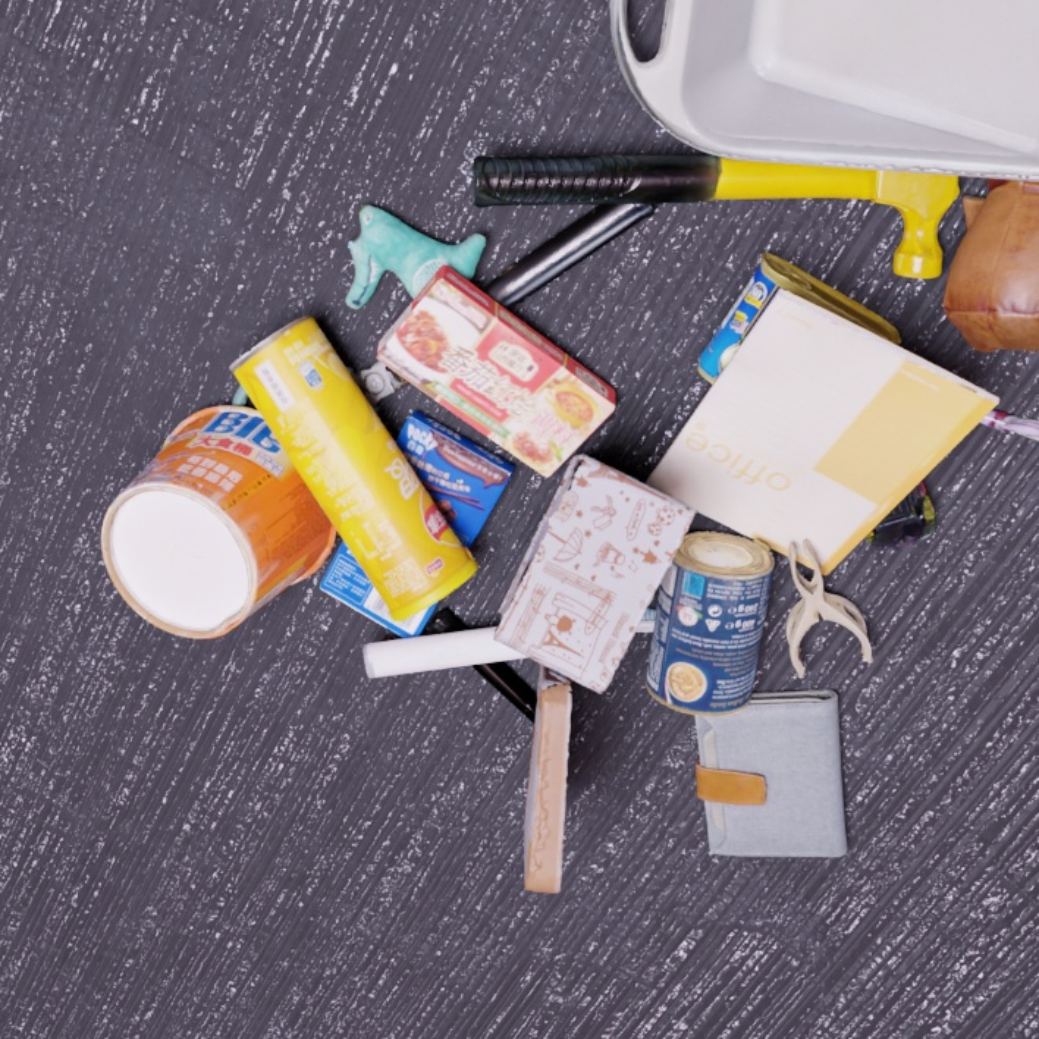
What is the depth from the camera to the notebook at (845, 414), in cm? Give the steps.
Edges: (722, 369), (921, 483)
True size across the view ≈ 14.8 cm
Size in the image = √((921 − 722)² + (483 − 369)²) = 229 px
Focal length ≈ 1350 px
Depth = focal length × true size / size in the image = 1350 × 14.8 / 229 = 87.2 cm
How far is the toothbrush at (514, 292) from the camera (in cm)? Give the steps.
Edges: (367, 387), (638, 204)
True size across the view ≈ 22.2 cm
Size in the image = √((638 − 367)² + (387 − 204)²) = 327 px
Depth = focal length × true size / size in the image = 1350 × 22.2 / 327 = 91.7 cm
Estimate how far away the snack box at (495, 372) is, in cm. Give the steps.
Edges: (408, 305), (589, 438)
True size across the view ≈ 15.3 cm
Size in the image = √((589 − 408)² + (438 − 305)²) = 225 px
Depth = focal length × true size / size in the image = 1350 × 15.3 / 225 = 91.8 cm
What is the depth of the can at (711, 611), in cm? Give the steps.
Edges: (721, 531), (689, 713)
True size across the view ≈ 12.9 cm
Size in the image = √((721 − 689)² + (713 − 531)²) = 185 px
Depth = focal length × true size / size in the image = 1350 × 12.9 / 185 = 94.1 cm
